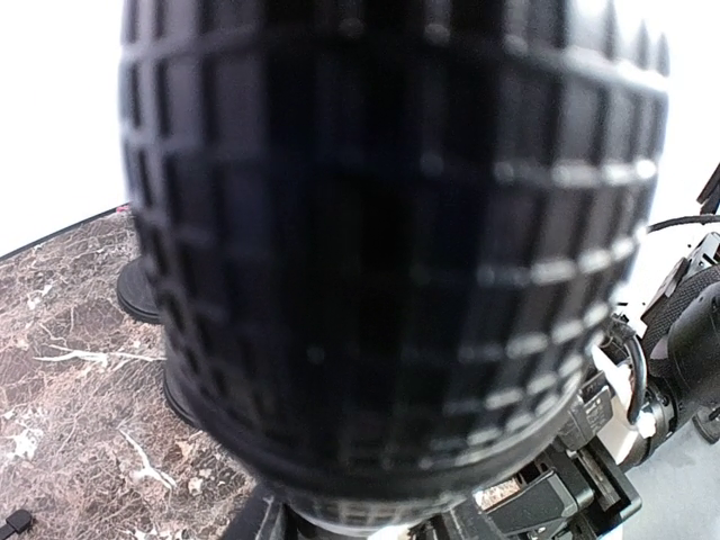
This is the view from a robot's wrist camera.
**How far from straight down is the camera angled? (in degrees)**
56 degrees

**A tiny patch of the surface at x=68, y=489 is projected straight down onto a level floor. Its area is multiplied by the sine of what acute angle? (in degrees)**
90 degrees

